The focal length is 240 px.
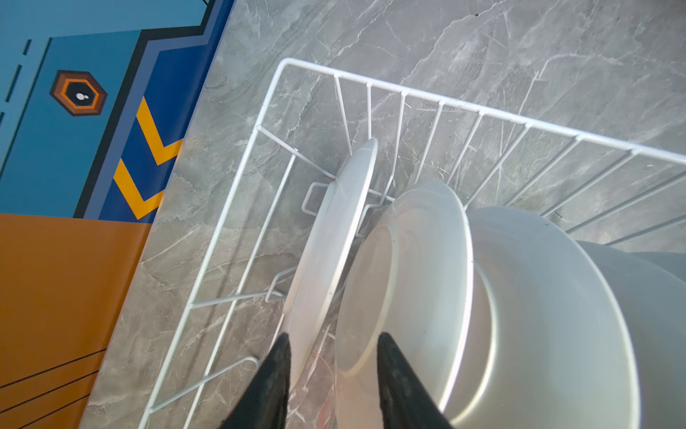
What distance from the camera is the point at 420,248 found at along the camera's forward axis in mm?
130

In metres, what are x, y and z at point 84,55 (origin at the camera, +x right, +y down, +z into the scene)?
(-0.270, -0.157, 0.260)

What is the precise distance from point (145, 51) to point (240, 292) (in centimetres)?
31.2

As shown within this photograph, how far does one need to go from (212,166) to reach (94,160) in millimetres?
131

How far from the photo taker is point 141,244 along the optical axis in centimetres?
38.4

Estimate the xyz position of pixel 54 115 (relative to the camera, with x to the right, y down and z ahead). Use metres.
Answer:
(-0.296, -0.094, 0.254)

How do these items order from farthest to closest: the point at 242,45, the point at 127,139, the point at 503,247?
the point at 242,45 > the point at 127,139 > the point at 503,247

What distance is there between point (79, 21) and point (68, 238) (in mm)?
231

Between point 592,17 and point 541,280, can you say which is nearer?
point 541,280

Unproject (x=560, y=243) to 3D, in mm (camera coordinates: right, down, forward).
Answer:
(112, 15, 119)

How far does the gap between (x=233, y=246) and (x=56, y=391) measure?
32.8 centimetres

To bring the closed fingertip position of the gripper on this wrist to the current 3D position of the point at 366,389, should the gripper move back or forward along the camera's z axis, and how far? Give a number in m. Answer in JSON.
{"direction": "forward", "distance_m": 0.036}

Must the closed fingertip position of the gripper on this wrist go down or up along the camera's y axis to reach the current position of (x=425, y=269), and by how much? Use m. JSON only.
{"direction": "up", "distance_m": 0.024}

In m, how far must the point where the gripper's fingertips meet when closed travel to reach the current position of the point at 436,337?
0.044

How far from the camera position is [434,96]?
0.518 feet

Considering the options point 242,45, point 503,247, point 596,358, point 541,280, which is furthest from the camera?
point 242,45

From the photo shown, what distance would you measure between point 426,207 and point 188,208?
332mm

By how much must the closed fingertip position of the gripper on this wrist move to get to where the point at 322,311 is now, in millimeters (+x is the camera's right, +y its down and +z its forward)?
(-4, -10, 11)

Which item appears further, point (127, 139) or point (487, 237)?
point (127, 139)

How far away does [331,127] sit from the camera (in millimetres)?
300

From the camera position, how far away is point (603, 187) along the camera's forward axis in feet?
0.723

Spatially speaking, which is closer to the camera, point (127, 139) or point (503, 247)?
point (503, 247)

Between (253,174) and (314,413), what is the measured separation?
10.86 inches

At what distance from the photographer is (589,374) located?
0.091m

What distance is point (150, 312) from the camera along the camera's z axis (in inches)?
13.58

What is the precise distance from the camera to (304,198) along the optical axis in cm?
29.9

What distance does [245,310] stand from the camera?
30.5 centimetres
